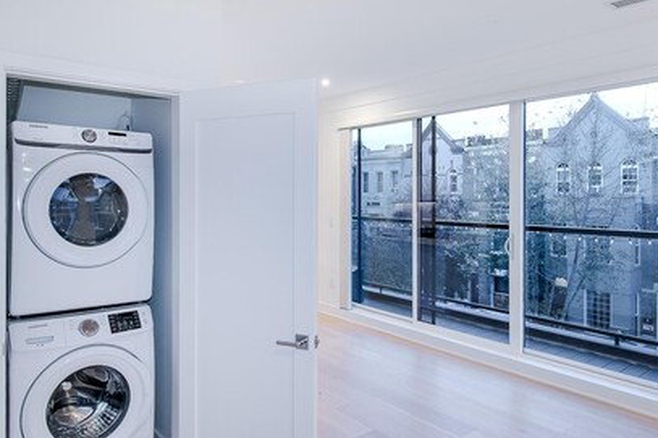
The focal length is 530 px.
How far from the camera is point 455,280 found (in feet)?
17.8

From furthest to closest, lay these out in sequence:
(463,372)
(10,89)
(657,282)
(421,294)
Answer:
(421,294) → (463,372) → (657,282) → (10,89)

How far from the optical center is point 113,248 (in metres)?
2.54

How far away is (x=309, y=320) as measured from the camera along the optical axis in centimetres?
220

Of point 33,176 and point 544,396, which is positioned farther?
point 544,396

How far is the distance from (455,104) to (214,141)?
10.3 ft

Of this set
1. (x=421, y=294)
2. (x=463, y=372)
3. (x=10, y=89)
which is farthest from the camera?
(x=421, y=294)

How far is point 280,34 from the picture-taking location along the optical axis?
4058mm

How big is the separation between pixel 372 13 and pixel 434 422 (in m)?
2.77

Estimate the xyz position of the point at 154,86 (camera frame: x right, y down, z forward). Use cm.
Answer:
(-83, -62, 256)

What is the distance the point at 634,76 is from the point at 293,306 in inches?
120

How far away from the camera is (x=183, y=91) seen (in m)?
2.63

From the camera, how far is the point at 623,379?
395 centimetres

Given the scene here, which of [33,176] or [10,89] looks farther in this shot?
[10,89]

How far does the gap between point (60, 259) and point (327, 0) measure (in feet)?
7.20

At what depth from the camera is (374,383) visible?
4.23 metres

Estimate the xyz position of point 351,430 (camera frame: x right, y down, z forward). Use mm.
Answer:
(148, 1381, 3310)

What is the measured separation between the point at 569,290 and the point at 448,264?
1.34 m

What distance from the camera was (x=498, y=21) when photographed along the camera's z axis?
376 cm

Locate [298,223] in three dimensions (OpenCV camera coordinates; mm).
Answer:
(-130, 26, 2244)

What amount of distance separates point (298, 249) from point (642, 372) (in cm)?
323

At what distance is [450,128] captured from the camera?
543 centimetres
